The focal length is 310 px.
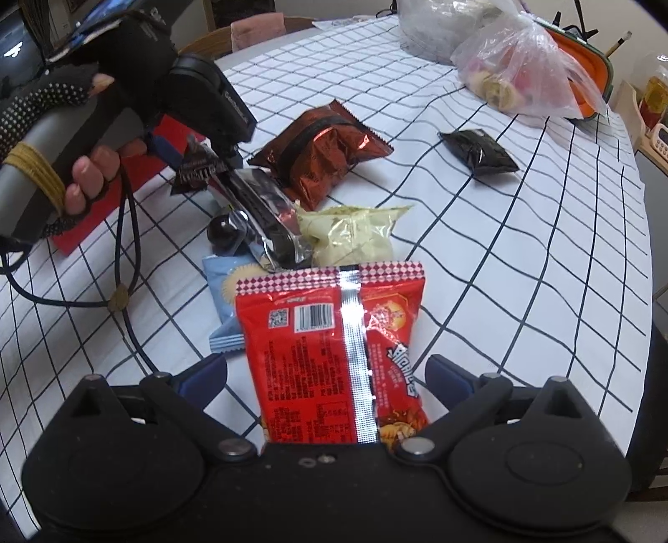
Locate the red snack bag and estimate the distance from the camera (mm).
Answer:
(334, 351), 141 mm

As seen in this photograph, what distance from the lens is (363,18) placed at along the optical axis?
63.0 centimetres

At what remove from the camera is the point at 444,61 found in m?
0.431

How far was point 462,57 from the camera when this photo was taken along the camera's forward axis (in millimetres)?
371

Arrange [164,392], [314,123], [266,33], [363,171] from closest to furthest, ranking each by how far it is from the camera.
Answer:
[164,392] < [314,123] < [363,171] < [266,33]

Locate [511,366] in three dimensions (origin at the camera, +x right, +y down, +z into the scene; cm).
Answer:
(11.5, 5.1, 16.7)

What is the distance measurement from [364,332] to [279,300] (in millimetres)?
48

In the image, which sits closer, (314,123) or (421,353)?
(421,353)

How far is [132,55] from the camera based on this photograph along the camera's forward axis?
0.359ft

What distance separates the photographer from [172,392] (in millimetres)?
74

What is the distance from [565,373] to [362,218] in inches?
6.73

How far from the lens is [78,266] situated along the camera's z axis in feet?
0.741

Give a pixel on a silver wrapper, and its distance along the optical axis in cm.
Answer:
(263, 209), 20.7 cm

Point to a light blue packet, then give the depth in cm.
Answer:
[216,293], 19.4 cm

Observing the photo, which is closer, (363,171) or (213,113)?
(213,113)

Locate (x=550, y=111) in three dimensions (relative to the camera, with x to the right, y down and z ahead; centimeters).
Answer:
(29.6, -23.0, 28.7)

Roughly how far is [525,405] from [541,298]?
0.502 feet

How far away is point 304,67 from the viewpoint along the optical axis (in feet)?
1.372

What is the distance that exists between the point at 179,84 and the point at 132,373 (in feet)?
0.613

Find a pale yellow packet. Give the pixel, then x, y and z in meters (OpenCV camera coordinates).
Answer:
(351,234), at (0.012, -0.027, 0.165)

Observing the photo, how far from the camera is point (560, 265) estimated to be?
0.671 feet
